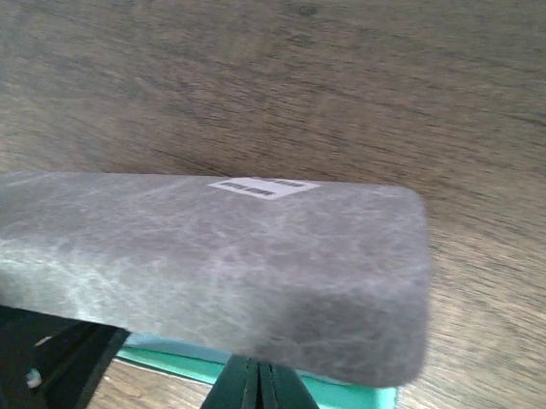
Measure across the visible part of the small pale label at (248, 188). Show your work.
Actual span ~ 2.8 cm
Endpoints: (209, 186), (303, 191)
Span in the image = sqrt((303 - 209)**2 + (191 - 186)**2) = 94 px
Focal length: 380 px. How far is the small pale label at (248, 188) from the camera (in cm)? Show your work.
Distance from the camera = focal length * actual span / span in the image = 380 * 2.8 / 94 = 11.3 cm
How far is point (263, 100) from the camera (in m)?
0.136
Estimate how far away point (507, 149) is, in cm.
11.1
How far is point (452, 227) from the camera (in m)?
0.121
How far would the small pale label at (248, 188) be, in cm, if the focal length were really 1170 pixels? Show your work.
Distance from the camera = focal length * actual span / span in the image = 1170 * 2.8 / 94 = 34.9 cm
